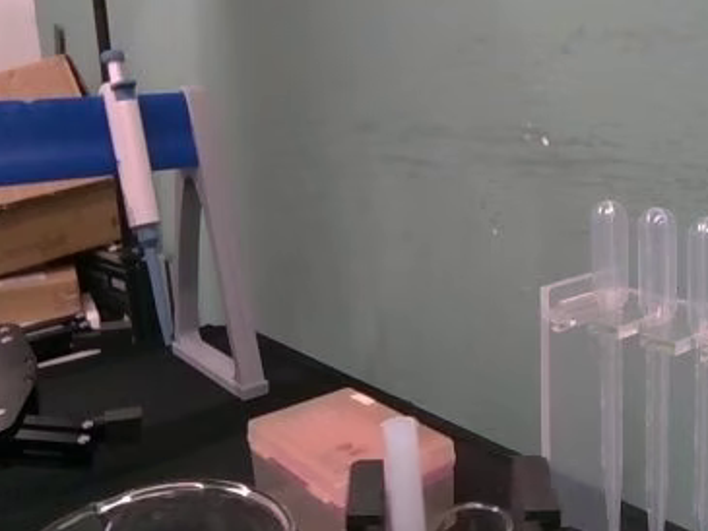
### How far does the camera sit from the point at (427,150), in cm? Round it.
98 centimeters

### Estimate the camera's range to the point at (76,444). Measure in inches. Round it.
15 inches

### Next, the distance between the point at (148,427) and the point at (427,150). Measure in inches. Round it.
20 inches

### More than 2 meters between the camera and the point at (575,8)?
No

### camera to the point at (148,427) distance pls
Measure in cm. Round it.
65 centimeters

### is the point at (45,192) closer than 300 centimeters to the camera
Yes

